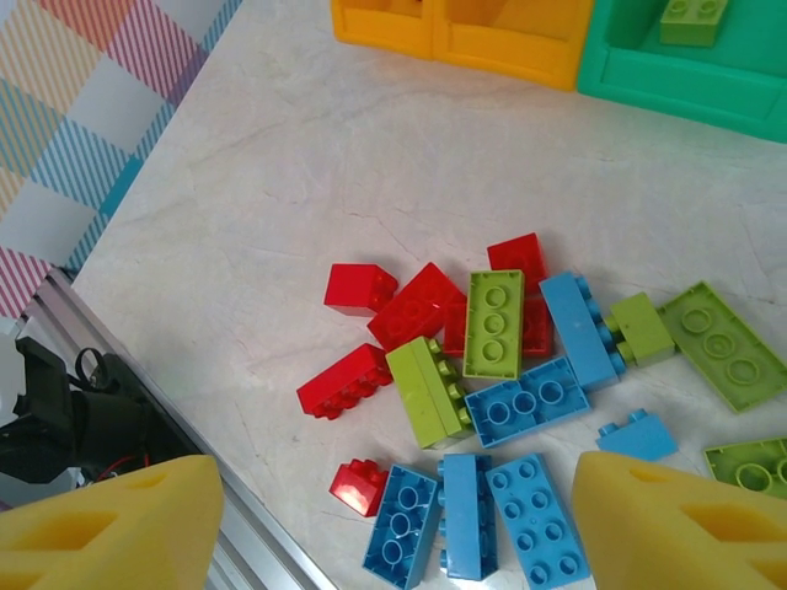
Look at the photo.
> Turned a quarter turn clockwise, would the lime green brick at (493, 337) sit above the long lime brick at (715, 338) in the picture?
Yes
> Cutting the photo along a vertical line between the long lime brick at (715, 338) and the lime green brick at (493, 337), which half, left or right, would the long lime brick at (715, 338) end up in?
Right
